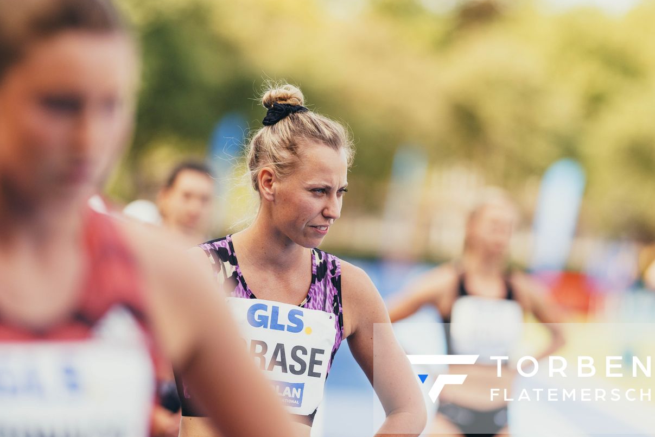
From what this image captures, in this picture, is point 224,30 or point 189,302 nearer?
point 189,302

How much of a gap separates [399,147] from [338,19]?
7219 mm

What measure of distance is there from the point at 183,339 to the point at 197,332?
22 millimetres

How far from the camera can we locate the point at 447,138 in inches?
1979

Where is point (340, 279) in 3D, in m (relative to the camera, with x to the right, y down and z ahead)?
(0.04, 0.19, 3.46)

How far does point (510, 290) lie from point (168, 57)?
1234 inches

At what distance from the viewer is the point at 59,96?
4.49ft

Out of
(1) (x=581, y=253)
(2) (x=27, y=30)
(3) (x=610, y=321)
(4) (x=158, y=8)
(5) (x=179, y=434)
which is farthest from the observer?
(1) (x=581, y=253)

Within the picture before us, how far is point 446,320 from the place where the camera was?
658 cm

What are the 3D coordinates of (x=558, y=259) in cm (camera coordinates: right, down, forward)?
(688, 121, 3351)

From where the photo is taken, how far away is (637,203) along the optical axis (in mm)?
50245

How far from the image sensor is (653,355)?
20072 mm

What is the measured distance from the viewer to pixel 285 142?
138 inches

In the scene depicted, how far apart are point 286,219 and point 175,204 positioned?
11.0 ft

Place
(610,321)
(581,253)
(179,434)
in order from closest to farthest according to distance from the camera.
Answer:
(179,434) < (610,321) < (581,253)

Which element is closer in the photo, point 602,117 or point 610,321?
point 610,321

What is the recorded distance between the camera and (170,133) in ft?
126

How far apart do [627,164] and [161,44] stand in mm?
23163

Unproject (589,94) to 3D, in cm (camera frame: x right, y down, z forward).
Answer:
(1281, -606, 5510)

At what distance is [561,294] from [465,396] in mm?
26496

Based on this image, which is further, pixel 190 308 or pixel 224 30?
pixel 224 30

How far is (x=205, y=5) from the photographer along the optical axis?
3857cm

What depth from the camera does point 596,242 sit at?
163 ft
